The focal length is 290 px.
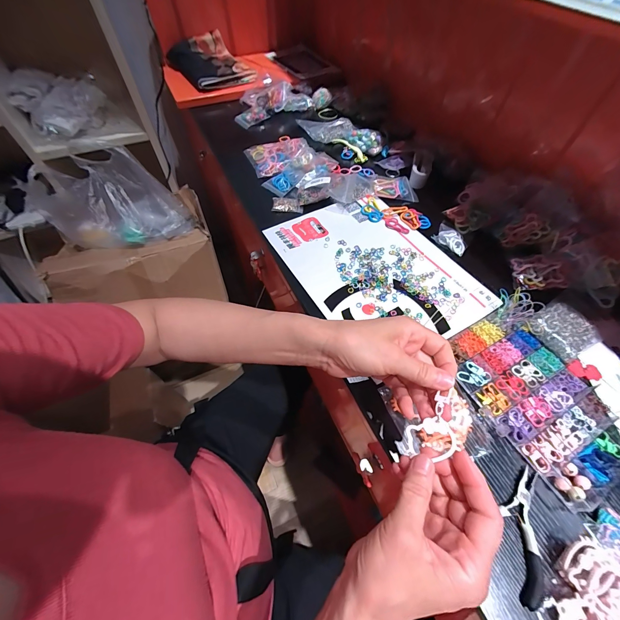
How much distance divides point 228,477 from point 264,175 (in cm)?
56.4

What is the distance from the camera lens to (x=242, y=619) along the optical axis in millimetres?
335

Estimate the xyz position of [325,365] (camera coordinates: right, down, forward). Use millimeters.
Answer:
(15, 55, 282)

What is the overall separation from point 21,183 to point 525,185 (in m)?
1.297

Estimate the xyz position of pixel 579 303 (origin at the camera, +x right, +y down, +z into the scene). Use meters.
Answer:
(0.402, -0.009, 0.429)

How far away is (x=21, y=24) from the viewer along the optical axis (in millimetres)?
710

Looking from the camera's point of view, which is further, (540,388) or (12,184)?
(12,184)

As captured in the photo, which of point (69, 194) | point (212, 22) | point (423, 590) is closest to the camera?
point (423, 590)

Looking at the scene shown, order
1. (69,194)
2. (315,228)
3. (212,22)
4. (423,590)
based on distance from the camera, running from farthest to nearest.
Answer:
(212,22), (69,194), (315,228), (423,590)

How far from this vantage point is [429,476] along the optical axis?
9.15 inches

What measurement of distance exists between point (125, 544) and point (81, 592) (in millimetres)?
35

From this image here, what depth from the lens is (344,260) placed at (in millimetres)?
476

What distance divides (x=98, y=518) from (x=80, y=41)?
39.33 inches

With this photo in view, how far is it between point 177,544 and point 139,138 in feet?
3.134

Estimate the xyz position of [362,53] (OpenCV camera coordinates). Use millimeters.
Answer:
(167, -814, 917)

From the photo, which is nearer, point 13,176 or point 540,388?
point 540,388

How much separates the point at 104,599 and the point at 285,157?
2.211ft

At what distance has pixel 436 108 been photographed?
0.808 m

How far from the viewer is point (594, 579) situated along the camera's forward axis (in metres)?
0.254

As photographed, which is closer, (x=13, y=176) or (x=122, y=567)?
(x=122, y=567)

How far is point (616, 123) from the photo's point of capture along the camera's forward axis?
410 mm

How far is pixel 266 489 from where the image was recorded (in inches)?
36.90

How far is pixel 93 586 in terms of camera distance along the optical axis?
0.177 metres
